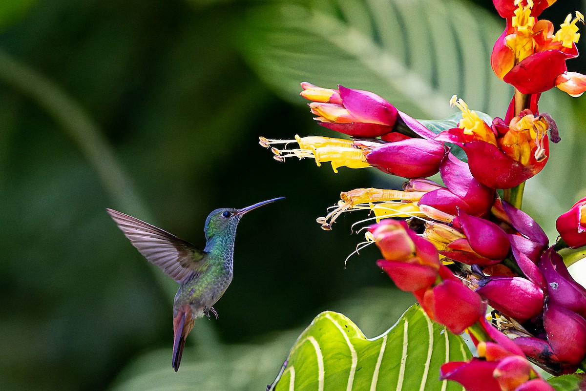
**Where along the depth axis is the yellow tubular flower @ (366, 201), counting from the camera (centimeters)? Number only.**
37.7

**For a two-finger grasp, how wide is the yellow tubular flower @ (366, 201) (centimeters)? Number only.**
0.8

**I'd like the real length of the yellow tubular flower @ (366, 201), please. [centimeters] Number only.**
4.5

